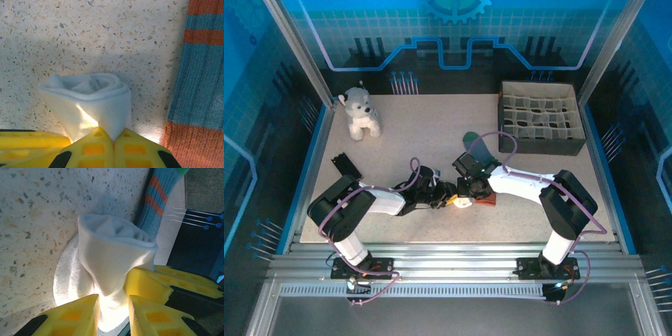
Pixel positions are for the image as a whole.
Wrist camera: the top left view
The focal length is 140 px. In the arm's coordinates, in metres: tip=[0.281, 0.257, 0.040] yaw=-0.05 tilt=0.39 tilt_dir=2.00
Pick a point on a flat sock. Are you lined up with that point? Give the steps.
Flat sock: pixel (203, 87)
Going straight down, the gripper lands at: (120, 120)
Offset right in the image ≈ 0.059 m
Offset up in the image ≈ 0.032 m
Image right, in the arm's axes = (cos(yaw), sin(yaw)) = (cos(-0.05), sin(-0.05)) = (0.999, -0.050)
Image up, in the arm's axes = (-sin(yaw), cos(yaw)) = (0.050, 0.999)
Move = offset right × image right + offset up × image up = 0.059 × (0.999, -0.050) + 0.032 × (0.050, 0.999) = (0.061, 0.029) m
Goal = tip + move = (0.281, 0.257) + (0.061, 0.029) = (0.342, 0.286) m
Length of the move = √(0.061² + 0.029²) = 0.068 m
Lined up (within 0.02 m)? 0.068 ≥ 0.02, so no
